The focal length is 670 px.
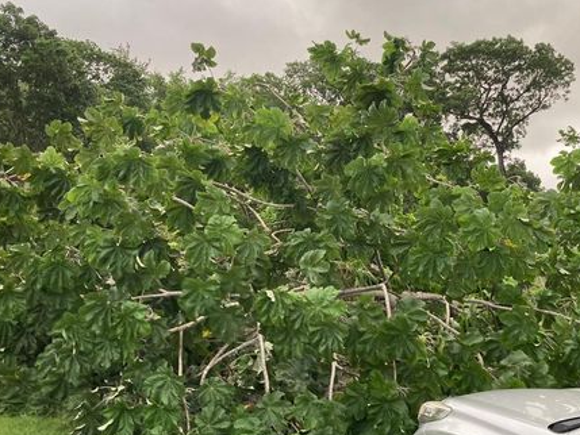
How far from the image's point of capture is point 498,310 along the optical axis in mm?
5515

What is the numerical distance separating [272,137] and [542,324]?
274 centimetres

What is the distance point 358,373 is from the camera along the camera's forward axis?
5.40 meters

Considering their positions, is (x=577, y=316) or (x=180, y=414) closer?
(x=180, y=414)

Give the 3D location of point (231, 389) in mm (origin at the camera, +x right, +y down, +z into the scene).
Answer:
(-423, 1260, 4940)

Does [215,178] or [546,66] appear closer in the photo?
[215,178]

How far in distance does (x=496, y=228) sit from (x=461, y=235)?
0.24m

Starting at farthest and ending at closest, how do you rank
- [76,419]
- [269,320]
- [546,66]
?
[546,66] → [76,419] → [269,320]

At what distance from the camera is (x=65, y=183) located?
5.82 metres

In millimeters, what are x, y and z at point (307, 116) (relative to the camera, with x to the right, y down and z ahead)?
(165, -936, 6258)

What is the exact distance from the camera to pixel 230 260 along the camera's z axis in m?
5.38

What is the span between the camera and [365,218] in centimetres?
549

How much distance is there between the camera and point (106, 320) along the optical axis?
4767 mm

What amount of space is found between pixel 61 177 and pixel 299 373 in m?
2.58

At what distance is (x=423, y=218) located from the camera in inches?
186

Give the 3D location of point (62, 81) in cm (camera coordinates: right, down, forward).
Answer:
(-958, -575, 2920)

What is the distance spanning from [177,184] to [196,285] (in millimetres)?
1032

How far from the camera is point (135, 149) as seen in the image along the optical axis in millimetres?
5107

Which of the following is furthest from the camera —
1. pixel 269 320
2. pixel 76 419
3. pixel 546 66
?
pixel 546 66

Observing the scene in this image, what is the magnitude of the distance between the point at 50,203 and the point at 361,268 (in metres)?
2.87

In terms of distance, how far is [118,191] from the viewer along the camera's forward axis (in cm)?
516

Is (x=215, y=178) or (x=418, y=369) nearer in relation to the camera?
(x=418, y=369)

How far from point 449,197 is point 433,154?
1.19 meters
